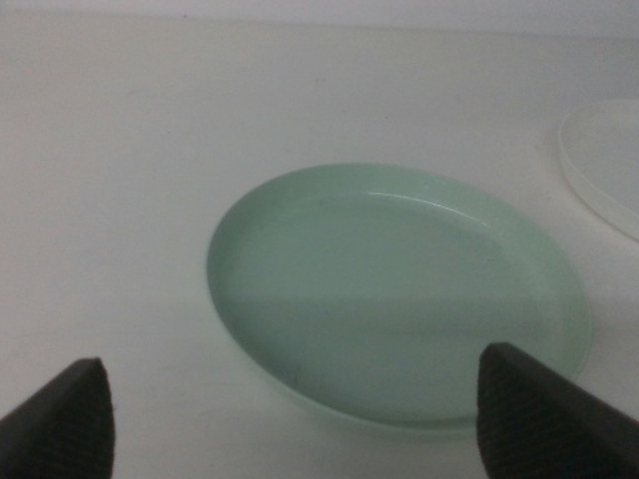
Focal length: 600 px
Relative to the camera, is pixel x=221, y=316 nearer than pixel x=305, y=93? yes
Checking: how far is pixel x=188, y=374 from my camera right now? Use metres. 0.255 metres
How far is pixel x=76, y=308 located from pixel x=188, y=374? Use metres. 0.068 metres
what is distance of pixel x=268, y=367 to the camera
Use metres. 0.260 metres
